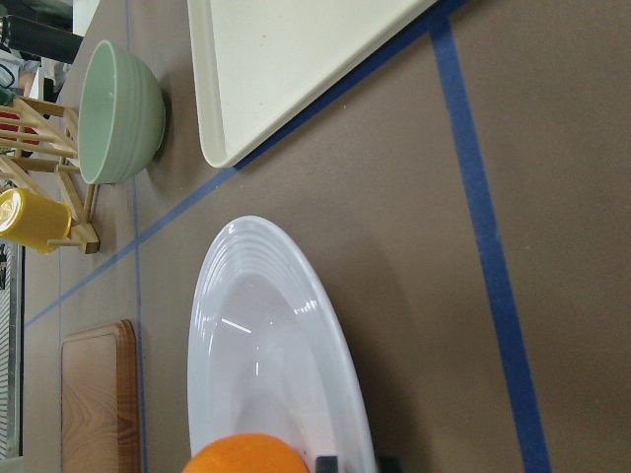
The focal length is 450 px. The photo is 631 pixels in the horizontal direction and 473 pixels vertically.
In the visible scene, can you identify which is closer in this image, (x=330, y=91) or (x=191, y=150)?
(x=330, y=91)

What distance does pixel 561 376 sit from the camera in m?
0.15

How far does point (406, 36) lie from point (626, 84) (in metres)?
0.10

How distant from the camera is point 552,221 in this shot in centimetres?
15.8

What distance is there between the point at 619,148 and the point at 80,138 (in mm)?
485

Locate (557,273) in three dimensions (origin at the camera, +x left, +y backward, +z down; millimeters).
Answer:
(-83, -155, 13)

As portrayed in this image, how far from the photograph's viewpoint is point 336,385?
0.16 metres

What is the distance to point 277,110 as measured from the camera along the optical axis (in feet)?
0.94

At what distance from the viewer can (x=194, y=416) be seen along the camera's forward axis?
29.4 centimetres

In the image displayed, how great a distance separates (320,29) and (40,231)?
502mm

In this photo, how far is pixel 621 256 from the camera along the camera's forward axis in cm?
14.1

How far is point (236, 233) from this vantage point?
0.24m

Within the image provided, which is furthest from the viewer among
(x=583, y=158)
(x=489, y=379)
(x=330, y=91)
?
(x=330, y=91)

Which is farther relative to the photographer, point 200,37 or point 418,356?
point 200,37

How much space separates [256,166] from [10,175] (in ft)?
1.96

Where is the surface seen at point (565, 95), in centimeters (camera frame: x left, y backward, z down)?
(-8.6, -15.6, -4.8)

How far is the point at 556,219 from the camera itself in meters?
0.16

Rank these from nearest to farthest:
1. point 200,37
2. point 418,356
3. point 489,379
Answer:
point 489,379, point 418,356, point 200,37

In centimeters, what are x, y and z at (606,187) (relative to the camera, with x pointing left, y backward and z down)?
(-9.3, -14.5, -1.5)

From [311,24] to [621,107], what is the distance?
17.7 centimetres

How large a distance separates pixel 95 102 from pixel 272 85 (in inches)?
10.95

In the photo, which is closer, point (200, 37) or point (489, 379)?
point (489, 379)

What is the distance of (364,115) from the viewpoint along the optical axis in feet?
0.76
